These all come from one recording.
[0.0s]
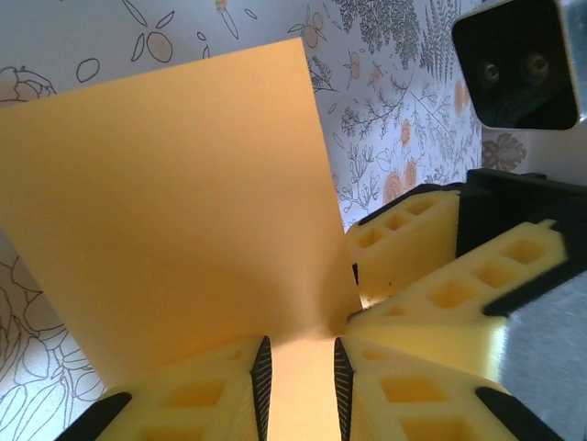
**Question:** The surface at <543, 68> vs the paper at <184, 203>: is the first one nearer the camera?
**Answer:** Nope

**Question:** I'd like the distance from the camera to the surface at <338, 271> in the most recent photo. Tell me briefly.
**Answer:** Maybe 0.099m.

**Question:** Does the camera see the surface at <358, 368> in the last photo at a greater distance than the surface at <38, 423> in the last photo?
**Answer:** Nope

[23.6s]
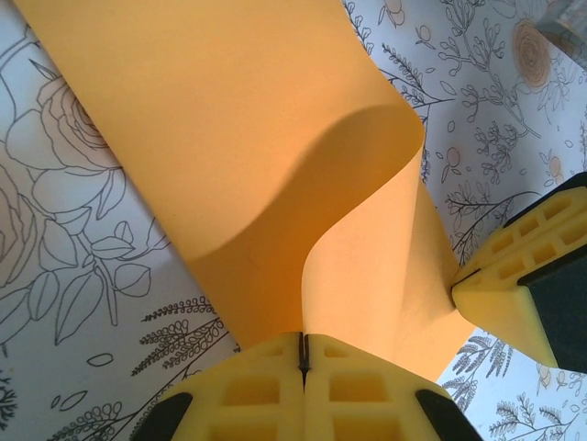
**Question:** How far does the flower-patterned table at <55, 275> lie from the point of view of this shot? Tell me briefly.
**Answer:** Maybe 0.084m.

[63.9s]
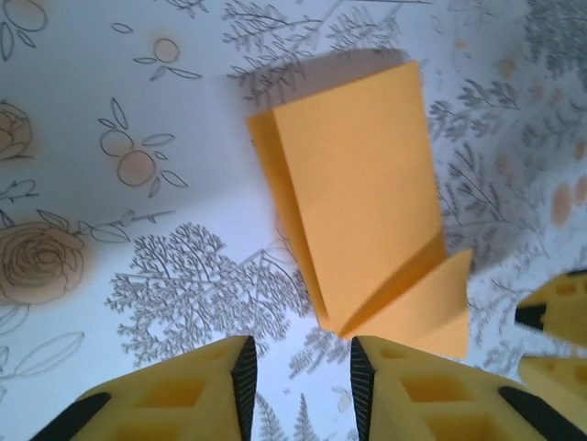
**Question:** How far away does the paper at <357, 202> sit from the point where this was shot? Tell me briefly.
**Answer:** Approximately 0.166m.

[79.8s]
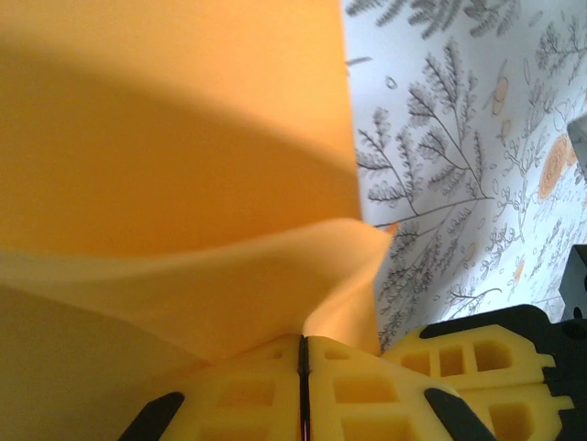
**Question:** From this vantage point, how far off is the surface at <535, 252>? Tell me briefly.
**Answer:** Estimated at 0.243m.

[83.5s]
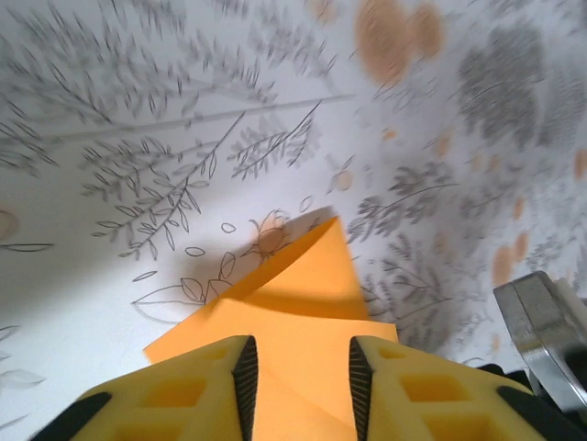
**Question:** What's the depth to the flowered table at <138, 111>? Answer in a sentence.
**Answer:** The flowered table at <138, 111> sits about 0.115m away.

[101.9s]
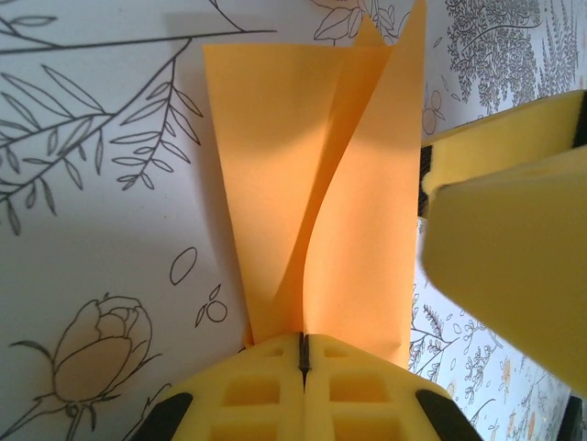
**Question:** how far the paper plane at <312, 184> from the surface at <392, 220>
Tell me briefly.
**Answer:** Roughly 0.026m in a straight line.

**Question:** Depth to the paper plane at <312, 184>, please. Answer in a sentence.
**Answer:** That's 0.090m.

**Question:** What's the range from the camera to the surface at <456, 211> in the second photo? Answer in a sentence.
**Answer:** The camera is 0.160m from the surface at <456, 211> in the second photo.

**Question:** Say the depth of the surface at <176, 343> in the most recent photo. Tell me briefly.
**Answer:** Depth: 0.074m.

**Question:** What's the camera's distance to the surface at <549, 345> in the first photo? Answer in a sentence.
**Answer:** The camera is 0.085m from the surface at <549, 345> in the first photo.

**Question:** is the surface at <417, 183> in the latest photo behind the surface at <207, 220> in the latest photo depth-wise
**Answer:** Yep

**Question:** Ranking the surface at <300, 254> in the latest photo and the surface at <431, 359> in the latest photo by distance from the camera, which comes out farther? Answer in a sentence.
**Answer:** That would be the surface at <431, 359> in the latest photo.

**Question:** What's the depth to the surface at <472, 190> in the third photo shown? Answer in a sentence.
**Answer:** The depth is 0.232m.

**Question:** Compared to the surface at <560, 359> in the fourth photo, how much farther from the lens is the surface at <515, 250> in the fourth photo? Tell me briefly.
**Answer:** 0.111m behind.

